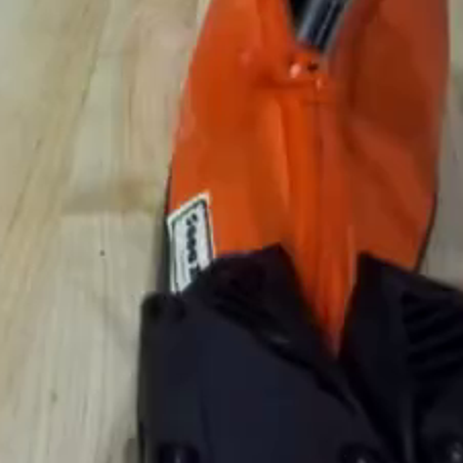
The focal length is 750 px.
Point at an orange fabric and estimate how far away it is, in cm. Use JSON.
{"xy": [306, 128], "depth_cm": 19.1}
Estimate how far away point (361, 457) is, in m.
0.128
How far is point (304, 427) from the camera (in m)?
0.133
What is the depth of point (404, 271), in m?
0.175
